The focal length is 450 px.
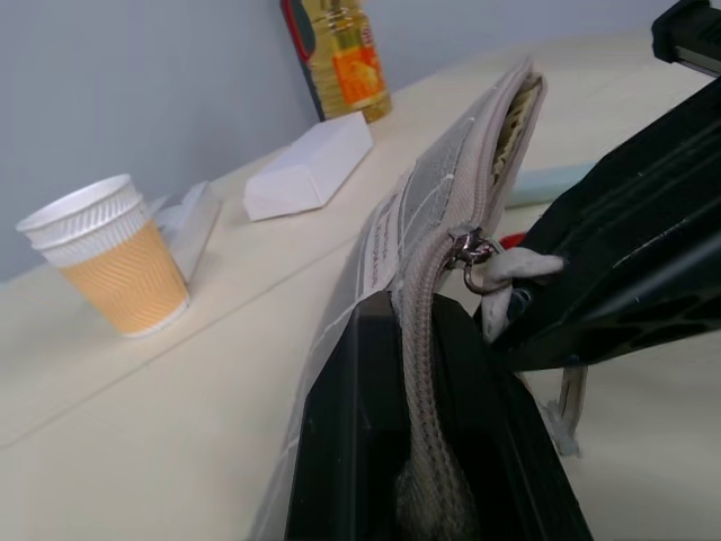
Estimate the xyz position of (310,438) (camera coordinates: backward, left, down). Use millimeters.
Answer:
(-62, 7, 23)

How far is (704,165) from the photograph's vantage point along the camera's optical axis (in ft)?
0.218

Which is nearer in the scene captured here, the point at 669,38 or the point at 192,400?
the point at 669,38

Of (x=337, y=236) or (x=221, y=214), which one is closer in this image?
(x=337, y=236)

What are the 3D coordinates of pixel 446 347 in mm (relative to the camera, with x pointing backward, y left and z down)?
(-71, -14, 12)

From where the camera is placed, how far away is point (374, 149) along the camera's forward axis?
52.1 cm

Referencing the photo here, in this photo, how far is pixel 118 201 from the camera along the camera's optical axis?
11.03 inches

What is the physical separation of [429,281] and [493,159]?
0.141 ft

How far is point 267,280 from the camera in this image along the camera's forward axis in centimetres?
32.6

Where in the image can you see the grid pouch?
[451,213]

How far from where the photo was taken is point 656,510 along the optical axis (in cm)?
12.2

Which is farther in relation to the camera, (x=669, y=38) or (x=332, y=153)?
(x=332, y=153)

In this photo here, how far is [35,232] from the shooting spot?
269 millimetres

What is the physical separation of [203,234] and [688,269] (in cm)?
41.0

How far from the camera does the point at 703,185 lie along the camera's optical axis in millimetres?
65

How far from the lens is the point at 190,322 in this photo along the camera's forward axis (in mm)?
307

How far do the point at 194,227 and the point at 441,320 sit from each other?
37.8 centimetres
